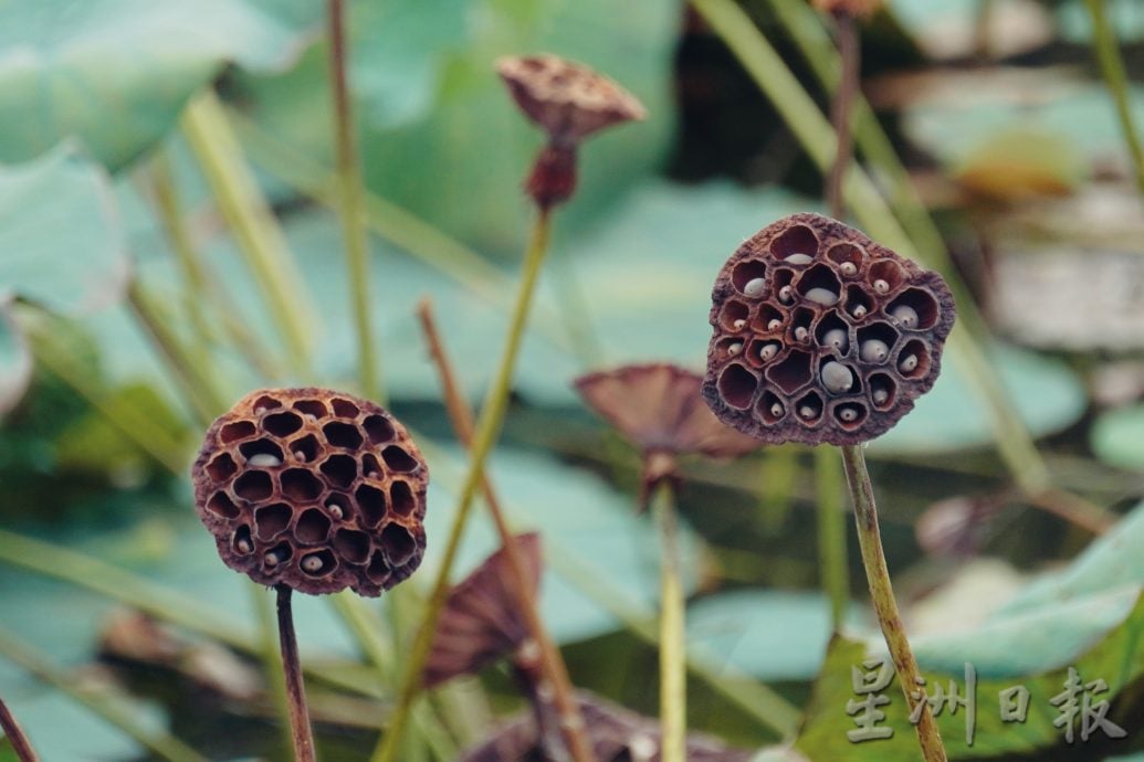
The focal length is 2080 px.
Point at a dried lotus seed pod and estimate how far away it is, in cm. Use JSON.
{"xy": [824, 335], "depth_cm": 73.1}
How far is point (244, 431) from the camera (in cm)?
75.3
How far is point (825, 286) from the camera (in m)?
0.731
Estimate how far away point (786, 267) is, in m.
0.731
